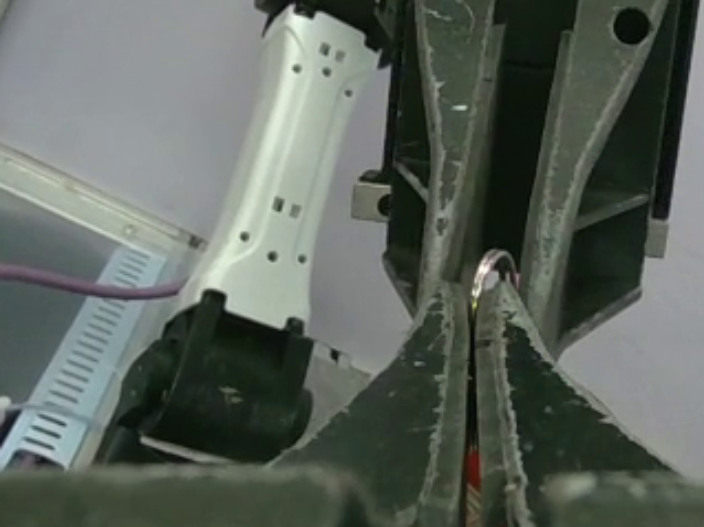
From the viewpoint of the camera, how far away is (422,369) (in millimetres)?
107

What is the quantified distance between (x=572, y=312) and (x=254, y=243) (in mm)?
341

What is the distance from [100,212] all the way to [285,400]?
1.172 ft

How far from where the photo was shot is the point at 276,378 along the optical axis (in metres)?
0.514

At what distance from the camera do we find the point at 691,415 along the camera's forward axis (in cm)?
92.1

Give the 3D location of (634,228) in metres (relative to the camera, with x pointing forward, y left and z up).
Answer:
(0.213, -0.065, 0.008)

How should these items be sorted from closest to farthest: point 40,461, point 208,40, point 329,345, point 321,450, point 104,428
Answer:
point 321,450 → point 40,461 → point 104,428 → point 208,40 → point 329,345

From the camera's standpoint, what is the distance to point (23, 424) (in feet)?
1.963

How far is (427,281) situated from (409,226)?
0.195 feet

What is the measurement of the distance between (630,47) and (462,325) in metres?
0.092

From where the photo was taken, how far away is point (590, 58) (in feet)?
0.607

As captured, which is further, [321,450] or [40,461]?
[40,461]

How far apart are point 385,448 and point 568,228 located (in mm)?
94

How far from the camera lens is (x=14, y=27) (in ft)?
2.518

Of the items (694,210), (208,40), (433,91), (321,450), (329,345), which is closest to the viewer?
(321,450)

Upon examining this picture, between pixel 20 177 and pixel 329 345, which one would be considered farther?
pixel 329 345

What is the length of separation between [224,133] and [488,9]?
62.6 centimetres

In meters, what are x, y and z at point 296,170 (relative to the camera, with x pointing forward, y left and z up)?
(0.546, 0.029, 0.053)

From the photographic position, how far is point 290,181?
1.782 feet

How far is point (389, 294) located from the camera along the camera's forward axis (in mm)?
849

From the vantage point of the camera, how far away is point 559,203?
17.0 cm

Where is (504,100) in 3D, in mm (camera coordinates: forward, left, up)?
(215, -35, 38)
